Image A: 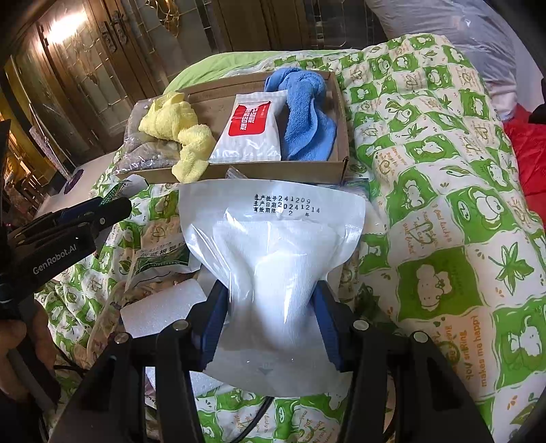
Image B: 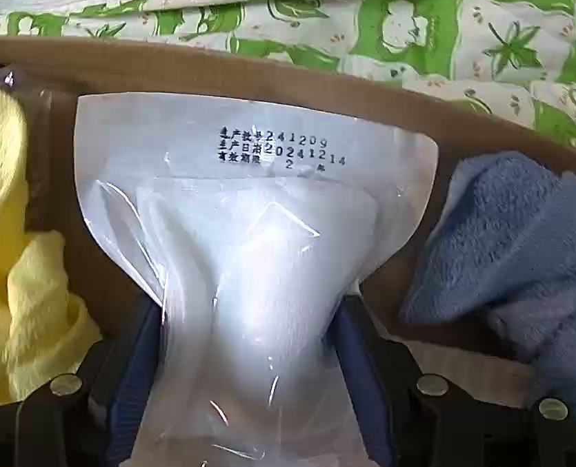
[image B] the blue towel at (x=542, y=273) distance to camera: 101 mm
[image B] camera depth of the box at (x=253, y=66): 118 mm
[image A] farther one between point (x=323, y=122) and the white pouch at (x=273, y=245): Point (x=323, y=122)
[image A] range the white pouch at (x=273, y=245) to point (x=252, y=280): 22 mm
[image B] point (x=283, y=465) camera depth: 100 mm
